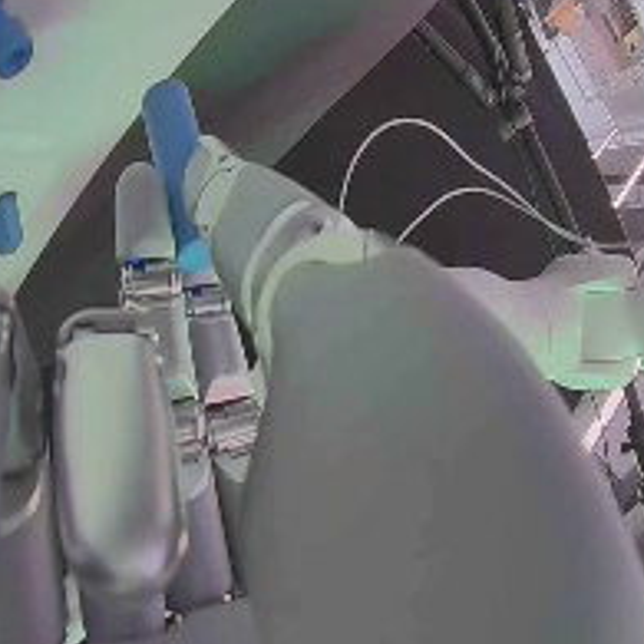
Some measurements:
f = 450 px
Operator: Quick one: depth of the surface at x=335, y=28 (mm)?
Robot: 369 mm
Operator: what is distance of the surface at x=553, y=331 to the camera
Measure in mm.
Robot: 390 mm
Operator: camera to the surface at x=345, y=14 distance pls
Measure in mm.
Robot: 357 mm
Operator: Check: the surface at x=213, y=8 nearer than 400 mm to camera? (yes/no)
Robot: yes
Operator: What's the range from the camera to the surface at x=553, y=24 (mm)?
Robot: 2504 mm
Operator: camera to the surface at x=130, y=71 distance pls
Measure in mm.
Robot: 191 mm
